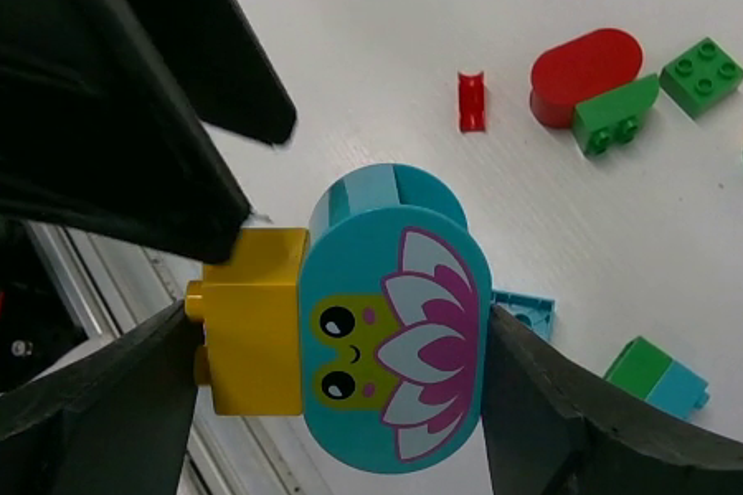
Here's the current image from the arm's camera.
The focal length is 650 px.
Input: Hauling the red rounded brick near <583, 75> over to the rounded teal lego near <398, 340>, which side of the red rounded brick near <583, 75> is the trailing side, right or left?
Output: Right.
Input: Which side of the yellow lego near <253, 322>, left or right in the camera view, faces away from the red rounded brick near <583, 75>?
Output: Left.
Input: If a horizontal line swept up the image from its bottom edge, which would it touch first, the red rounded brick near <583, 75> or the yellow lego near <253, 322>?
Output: The yellow lego.
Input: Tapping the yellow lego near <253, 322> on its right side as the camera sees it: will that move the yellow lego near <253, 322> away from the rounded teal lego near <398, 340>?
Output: Yes.
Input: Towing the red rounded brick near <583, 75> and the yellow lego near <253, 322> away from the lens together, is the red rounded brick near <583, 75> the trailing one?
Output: No.
